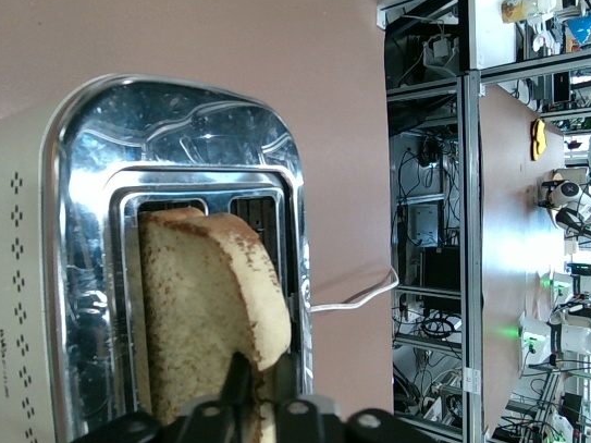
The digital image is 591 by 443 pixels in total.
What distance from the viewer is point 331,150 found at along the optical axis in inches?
23.68

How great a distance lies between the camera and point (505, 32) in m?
1.500

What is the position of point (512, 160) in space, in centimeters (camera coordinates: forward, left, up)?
(155.8, -80.1, 22.5)

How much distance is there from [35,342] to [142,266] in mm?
47

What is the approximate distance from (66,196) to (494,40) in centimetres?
154.8

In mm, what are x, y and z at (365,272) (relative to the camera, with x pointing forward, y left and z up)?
(684, -112, -83)

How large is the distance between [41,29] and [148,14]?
9.8 cm

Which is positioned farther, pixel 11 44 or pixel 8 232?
pixel 11 44

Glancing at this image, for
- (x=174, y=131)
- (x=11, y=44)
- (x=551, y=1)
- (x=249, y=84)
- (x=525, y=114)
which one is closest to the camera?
(x=174, y=131)

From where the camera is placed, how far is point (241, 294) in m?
0.148

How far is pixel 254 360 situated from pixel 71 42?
0.968 feet

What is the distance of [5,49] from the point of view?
28.3 cm

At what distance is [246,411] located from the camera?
0.135 m

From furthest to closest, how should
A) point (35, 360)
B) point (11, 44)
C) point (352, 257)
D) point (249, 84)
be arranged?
point (352, 257)
point (249, 84)
point (11, 44)
point (35, 360)

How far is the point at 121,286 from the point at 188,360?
0.041m

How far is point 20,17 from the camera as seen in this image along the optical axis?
0.289 meters

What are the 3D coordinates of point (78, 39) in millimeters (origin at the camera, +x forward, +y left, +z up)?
(321, 167, 140)

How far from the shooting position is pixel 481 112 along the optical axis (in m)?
1.232

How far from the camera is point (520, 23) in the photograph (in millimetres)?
1661

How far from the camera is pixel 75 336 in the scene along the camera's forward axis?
0.149 meters

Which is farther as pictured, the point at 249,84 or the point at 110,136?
the point at 249,84

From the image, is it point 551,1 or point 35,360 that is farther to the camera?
point 551,1

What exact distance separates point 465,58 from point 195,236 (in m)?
1.303
